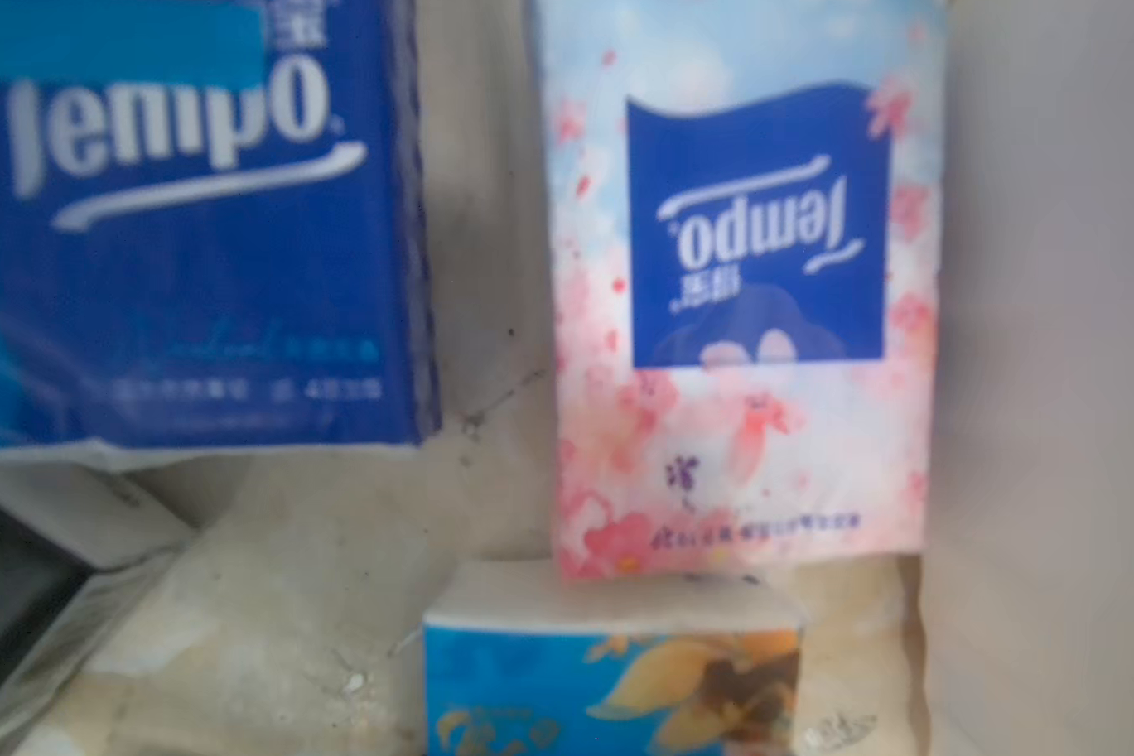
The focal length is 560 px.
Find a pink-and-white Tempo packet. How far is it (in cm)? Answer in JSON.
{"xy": [742, 89], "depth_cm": 6.4}
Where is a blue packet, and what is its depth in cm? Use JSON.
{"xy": [610, 699], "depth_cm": 6.9}
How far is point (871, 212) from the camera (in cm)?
6.8
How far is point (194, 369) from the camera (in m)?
0.060
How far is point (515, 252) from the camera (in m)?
0.089
